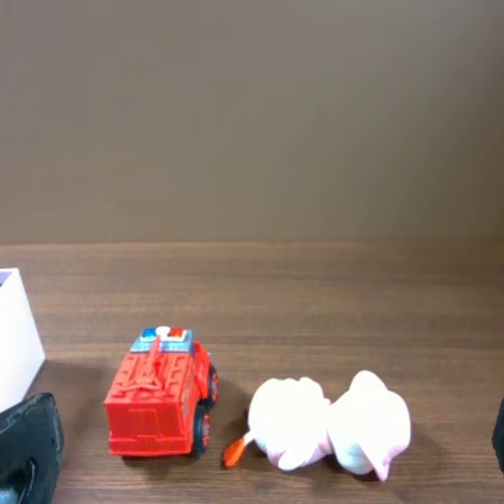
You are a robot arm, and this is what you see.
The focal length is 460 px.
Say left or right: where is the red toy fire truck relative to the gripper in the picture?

left

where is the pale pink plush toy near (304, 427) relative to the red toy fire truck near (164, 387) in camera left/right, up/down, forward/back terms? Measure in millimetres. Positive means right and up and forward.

(86, -30, 12)

